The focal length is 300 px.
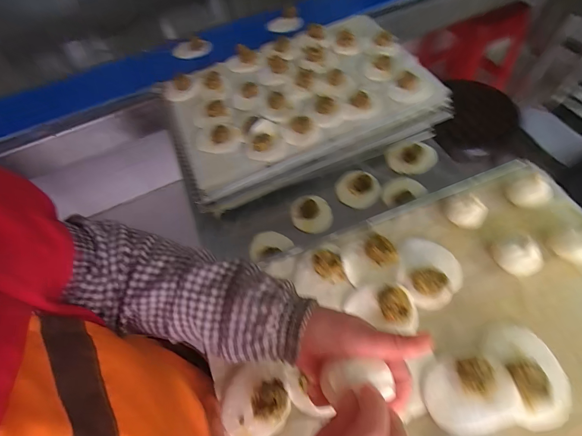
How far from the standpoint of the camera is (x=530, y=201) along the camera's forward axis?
47.7 cm

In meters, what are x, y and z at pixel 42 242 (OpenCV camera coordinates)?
(-0.177, 0.018, 0.215)

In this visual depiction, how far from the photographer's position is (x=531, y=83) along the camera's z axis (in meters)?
1.460

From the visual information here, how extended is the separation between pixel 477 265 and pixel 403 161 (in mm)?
339

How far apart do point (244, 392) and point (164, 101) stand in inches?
28.48

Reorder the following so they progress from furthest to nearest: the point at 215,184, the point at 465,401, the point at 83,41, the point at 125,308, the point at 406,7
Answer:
the point at 83,41 > the point at 406,7 > the point at 215,184 > the point at 465,401 > the point at 125,308

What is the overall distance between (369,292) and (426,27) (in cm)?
107.4

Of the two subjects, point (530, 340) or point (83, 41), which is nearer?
point (530, 340)

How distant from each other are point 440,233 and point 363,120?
32.5 cm

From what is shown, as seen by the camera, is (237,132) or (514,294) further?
(237,132)

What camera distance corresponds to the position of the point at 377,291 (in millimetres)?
429

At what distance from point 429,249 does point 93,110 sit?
3.151 feet

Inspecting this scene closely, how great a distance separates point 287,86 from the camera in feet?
2.436

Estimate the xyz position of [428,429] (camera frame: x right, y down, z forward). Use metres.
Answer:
(0.161, 0.248, 0.354)

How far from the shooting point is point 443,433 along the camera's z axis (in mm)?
349

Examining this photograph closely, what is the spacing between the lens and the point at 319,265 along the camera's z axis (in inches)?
17.51

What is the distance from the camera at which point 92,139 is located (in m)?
0.922

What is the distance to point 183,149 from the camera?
669mm

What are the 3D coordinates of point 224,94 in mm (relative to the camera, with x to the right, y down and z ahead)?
(-161, -298, 732)

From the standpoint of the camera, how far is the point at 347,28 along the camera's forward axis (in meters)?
0.837

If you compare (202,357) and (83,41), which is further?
(83,41)

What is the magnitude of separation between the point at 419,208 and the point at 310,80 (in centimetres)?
41.8

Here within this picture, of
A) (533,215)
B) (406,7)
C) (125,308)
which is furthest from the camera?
(406,7)
